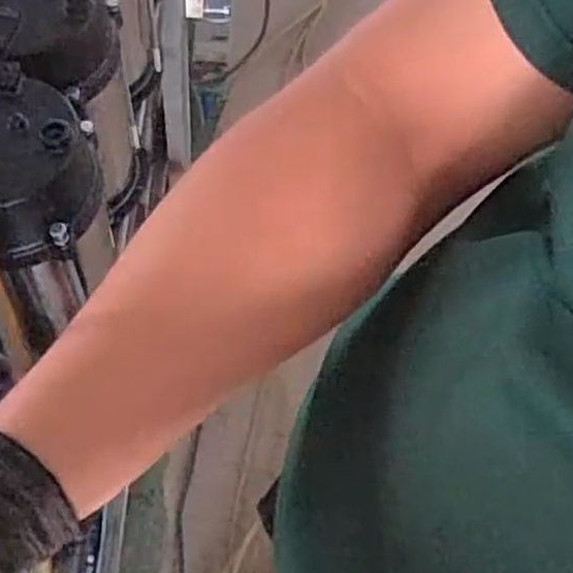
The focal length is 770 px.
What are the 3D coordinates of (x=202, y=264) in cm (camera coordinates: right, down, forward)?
(-3.5, -0.9, 31.8)

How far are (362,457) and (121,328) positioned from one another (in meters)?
0.123

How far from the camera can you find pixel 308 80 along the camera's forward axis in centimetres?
34.6

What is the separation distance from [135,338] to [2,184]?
207 mm

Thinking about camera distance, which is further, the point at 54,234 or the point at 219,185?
the point at 54,234

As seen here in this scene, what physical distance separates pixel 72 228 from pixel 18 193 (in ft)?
0.167

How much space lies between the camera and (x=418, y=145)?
33.0 cm

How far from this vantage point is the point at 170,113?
56.91 inches

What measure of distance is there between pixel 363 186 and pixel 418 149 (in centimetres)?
2.9

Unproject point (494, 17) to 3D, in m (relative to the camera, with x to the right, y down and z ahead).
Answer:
(0.082, -0.106, 0.302)

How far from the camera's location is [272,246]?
32.3 cm

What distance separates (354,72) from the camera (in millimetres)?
339

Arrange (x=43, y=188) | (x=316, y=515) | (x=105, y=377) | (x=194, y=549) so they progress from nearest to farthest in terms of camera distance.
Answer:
(x=105, y=377)
(x=316, y=515)
(x=43, y=188)
(x=194, y=549)

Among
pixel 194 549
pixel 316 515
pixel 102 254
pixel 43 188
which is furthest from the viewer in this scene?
pixel 194 549

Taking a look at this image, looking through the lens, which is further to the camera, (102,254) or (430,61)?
(102,254)

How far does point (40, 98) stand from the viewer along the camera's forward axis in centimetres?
49.6

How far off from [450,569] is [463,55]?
194 millimetres

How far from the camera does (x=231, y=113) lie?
180.8cm

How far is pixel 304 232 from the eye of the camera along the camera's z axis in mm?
325

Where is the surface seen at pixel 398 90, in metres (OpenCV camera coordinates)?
(0.047, -0.083, 0.325)

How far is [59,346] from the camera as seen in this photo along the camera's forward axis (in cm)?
32.0

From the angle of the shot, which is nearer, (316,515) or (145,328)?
(145,328)

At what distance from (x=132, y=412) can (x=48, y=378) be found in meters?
0.037
